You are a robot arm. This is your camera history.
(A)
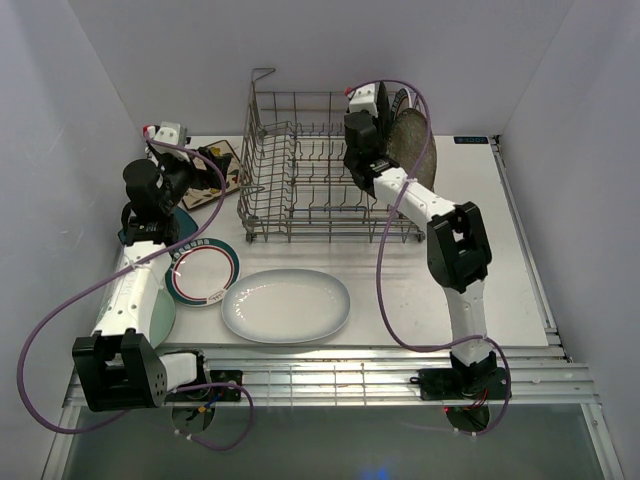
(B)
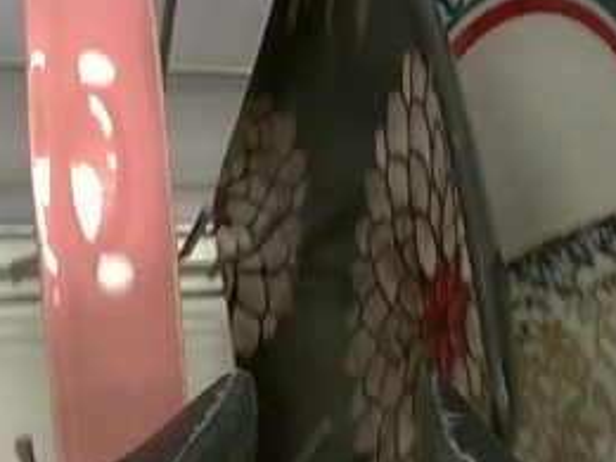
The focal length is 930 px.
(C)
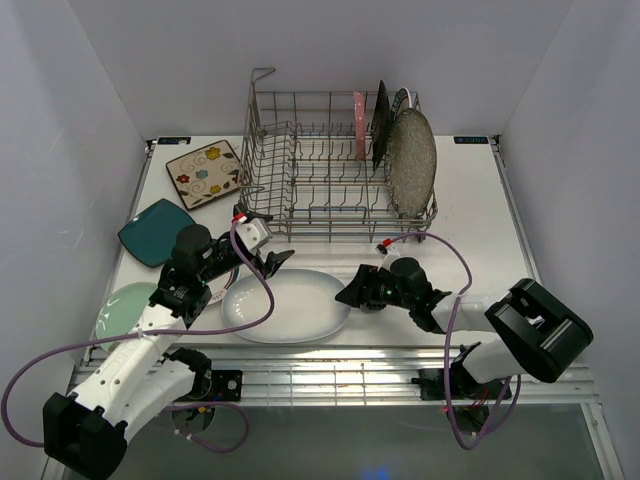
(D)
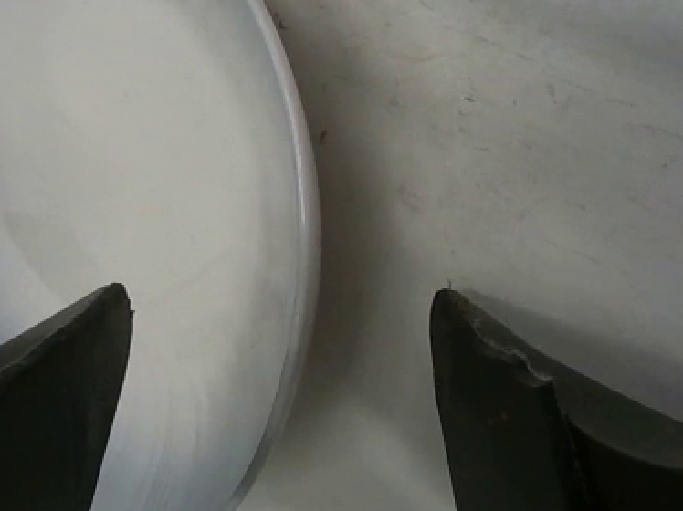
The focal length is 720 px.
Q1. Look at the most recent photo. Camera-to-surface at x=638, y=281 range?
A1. 0.125 m

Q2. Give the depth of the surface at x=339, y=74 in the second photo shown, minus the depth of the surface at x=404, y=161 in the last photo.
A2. 0.109 m

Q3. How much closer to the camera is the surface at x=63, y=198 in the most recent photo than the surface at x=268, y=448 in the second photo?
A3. 0.052 m

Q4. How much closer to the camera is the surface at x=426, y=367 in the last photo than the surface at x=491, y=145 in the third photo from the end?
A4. 0.169 m

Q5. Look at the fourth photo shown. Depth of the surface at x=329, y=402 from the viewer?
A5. 0.182 m

